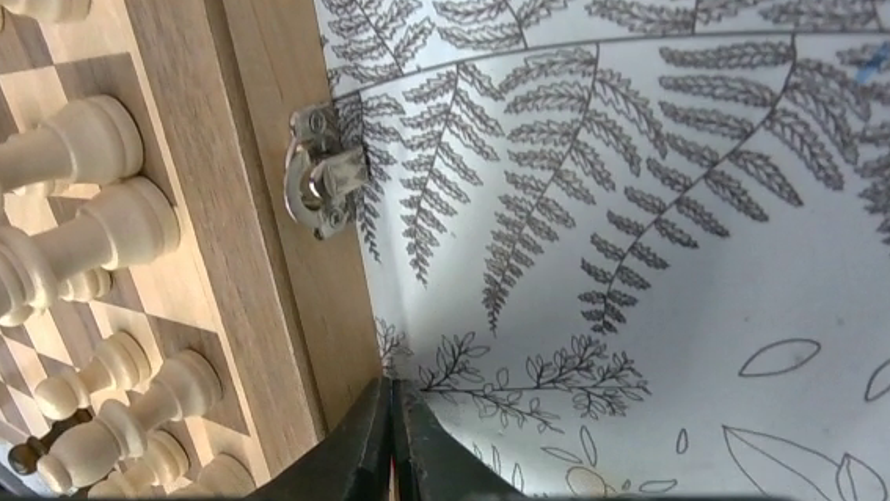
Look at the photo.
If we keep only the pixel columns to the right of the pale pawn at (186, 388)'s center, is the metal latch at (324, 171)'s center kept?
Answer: Yes
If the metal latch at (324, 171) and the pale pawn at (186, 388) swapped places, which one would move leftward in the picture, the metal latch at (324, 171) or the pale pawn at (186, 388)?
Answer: The metal latch
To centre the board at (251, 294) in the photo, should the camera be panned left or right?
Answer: Left
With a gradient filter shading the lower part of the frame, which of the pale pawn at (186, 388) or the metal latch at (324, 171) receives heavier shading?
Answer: The pale pawn
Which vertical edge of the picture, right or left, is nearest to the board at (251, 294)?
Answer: Left
